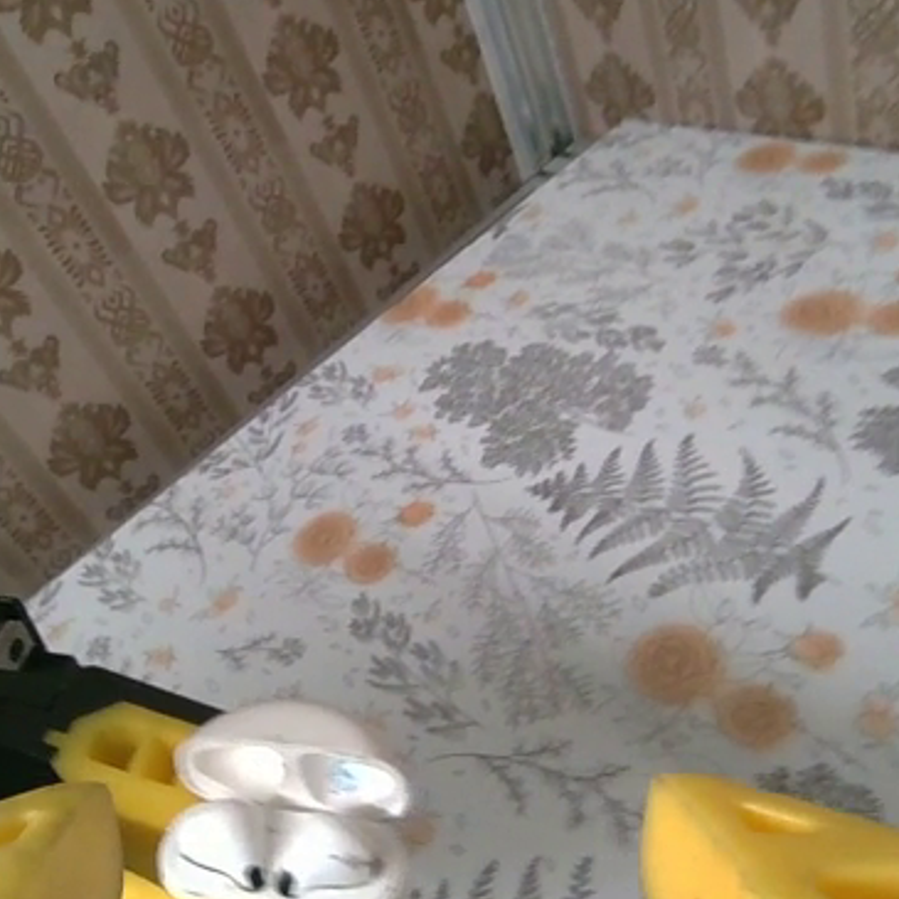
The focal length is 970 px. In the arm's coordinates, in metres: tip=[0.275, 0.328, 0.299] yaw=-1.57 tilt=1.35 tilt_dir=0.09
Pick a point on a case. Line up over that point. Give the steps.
Case: at (289, 833)
Going straight down, the gripper lands: below the picture
Offset right in the picture ≈ -0.047 m
Offset up in the picture ≈ 0.048 m
Picture right, in the arm's axes = (cos(yaw), sin(yaw)) = (cos(-1.57), sin(-1.57)) = (0.001, -1.000)
Picture up, in the arm's axes = (-sin(yaw), cos(yaw)) = (1.000, 0.001)
Move = offset right × picture right + offset up × picture up = -0.047 × (0.001, -1.000) + 0.048 × (1.000, 0.001) = (0.048, 0.047) m
Target = tip + move = (0.275, 0.328) + (0.048, 0.047) = (0.323, 0.375) m
Length of the move = √(0.048² + 0.047²) = 0.067 m
Already lined up (within 0.02 m)? 0.067 ≥ 0.02, so no
